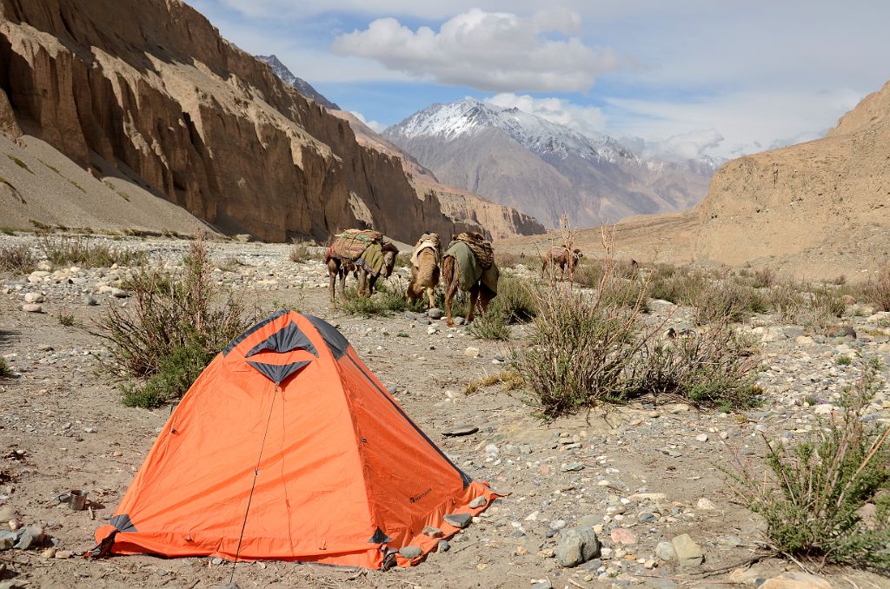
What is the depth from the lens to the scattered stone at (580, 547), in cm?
386.7
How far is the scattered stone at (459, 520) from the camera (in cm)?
466.4
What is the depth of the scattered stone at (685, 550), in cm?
366.0
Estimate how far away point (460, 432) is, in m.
6.37
